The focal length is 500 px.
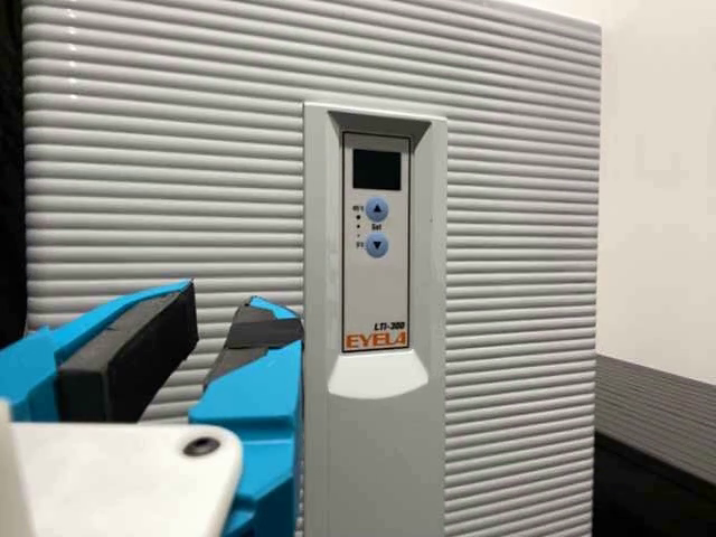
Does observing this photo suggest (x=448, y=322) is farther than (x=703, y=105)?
No

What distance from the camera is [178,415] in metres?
0.25

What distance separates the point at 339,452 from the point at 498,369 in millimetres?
108

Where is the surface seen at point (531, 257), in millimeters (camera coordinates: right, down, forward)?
(110, -4, 313)

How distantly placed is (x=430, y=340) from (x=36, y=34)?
0.798ft

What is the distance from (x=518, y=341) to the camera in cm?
31.1

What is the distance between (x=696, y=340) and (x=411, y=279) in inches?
22.91

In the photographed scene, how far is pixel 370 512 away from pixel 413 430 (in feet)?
0.16

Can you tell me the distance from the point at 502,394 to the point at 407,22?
223 millimetres

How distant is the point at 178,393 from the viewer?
245mm

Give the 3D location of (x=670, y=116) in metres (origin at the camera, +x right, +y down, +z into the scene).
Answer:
(0.410, -0.192, 0.656)

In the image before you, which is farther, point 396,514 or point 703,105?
point 703,105

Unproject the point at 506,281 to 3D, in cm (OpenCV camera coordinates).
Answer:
(9.2, 1.0, 30.7)

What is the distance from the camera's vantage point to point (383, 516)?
28.1 centimetres

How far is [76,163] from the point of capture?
22.9 cm

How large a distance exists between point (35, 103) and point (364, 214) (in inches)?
6.36

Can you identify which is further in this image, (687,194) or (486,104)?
(687,194)

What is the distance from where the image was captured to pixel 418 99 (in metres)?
0.28

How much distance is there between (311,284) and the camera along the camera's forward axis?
0.26m

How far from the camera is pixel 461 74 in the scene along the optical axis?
29.2cm

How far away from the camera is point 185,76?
0.24 meters
